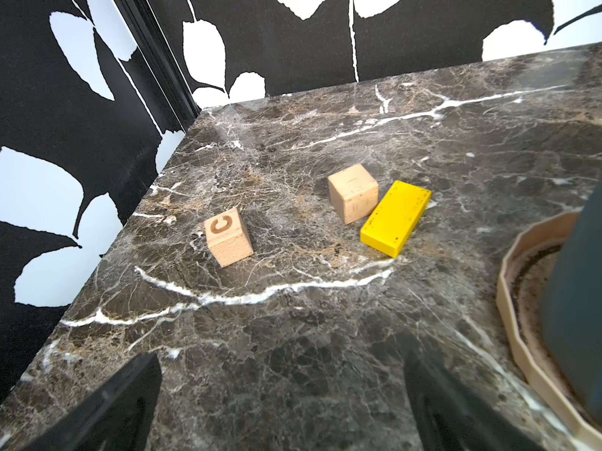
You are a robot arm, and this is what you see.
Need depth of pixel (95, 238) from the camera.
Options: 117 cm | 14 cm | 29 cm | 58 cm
29 cm
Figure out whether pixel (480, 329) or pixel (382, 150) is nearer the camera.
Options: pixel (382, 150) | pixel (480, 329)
pixel (480, 329)
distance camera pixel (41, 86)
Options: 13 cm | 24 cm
24 cm
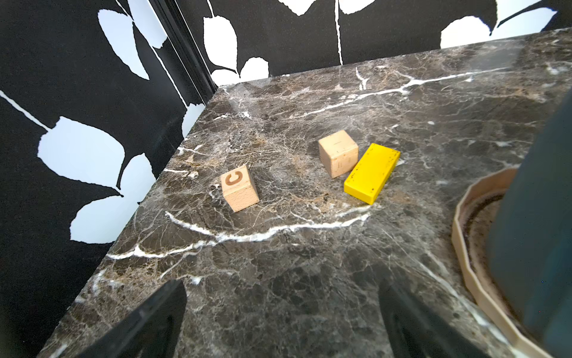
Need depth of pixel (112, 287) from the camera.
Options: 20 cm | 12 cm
20 cm
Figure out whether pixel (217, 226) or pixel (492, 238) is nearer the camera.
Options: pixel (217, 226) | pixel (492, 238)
pixel (492, 238)
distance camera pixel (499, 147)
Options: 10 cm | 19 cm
19 cm
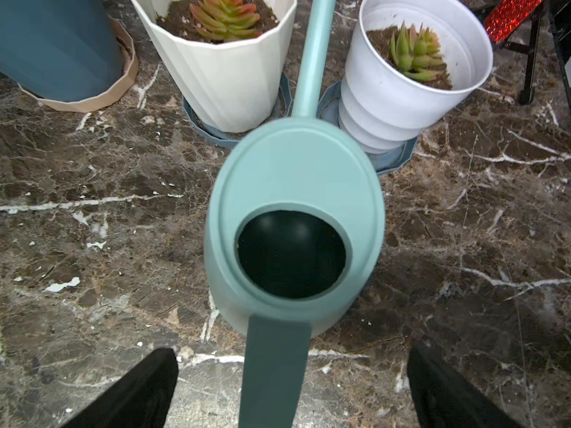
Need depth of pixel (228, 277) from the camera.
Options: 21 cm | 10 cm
10 cm
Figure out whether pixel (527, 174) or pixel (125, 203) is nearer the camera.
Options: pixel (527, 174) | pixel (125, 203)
pixel (125, 203)
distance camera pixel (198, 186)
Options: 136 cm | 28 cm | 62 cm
28 cm
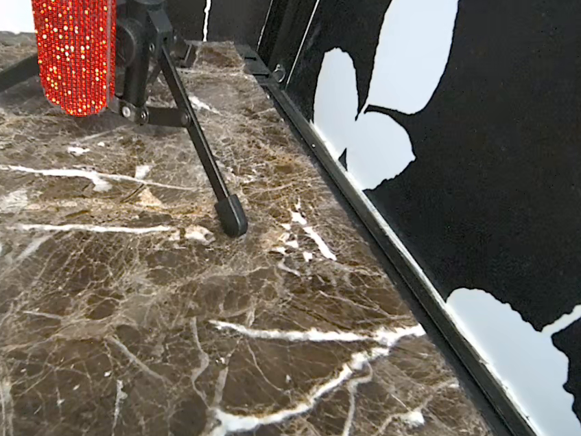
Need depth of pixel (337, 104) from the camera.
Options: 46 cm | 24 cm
46 cm
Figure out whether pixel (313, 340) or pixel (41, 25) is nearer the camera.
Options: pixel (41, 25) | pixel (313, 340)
pixel (41, 25)
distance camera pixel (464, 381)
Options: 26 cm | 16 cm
26 cm
